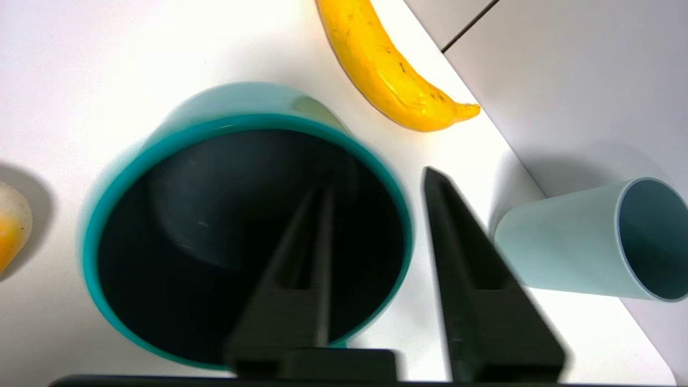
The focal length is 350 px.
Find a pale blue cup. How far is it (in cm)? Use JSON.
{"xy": [592, 242], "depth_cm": 20.8}
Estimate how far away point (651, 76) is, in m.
0.212
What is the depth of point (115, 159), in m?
0.219
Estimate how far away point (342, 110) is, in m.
0.290
